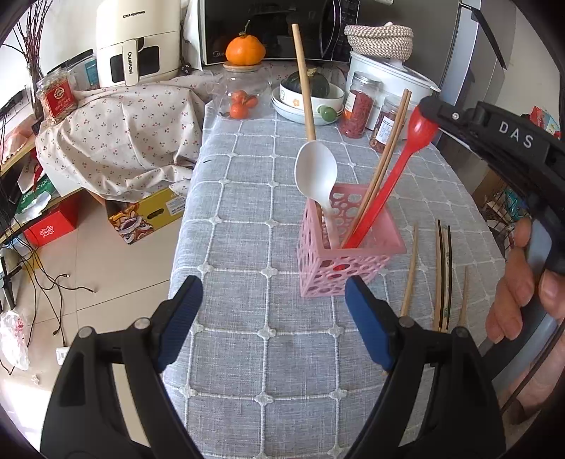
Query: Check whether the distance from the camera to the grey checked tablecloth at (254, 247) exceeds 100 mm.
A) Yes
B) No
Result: A)
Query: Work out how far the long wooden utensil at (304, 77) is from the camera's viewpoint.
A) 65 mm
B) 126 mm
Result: B)
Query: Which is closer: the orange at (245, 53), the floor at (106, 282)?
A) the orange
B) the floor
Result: A)
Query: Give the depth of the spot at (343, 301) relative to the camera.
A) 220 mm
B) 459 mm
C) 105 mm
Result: A)
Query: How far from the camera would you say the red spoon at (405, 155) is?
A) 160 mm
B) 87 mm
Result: A)
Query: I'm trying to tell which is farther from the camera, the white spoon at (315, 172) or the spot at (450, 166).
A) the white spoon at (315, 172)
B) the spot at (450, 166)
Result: B)
